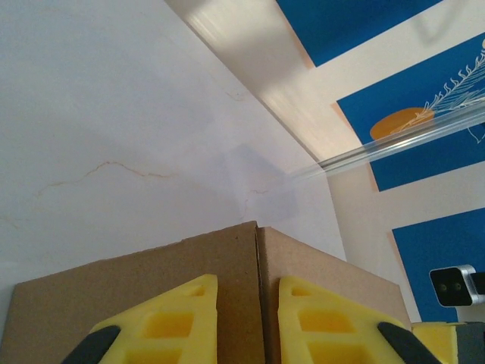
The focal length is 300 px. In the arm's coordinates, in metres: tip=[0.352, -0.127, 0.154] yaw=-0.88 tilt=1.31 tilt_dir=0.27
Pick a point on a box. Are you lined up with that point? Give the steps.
Box: at (54, 310)
Going straight down, the gripper lands at: (18, 336)
Offset right in the picture ~ -0.009 m (as if seen from straight overhead; perspective puts the point's pixel right of the landing spot)
Offset up in the picture ~ 0.005 m
Picture right, in the arm's axes = (cos(yaw), sin(yaw)) = (cos(-0.88), sin(-0.88)) = (0.637, -0.771)
Picture up, in the arm's axes = (-sin(yaw), cos(yaw)) = (0.771, 0.637)
Move = offset right * picture right + offset up * picture up = -0.009 * (0.637, -0.771) + 0.005 * (0.771, 0.637) = (-0.002, 0.010) m
Target = tip + move = (0.352, -0.127) + (-0.002, 0.010) = (0.350, -0.117) m
Distance to move = sqrt((-0.002)**2 + 0.010**2) = 0.010 m
Lined up (within 0.02 m)? 0.010 < 0.02, so yes
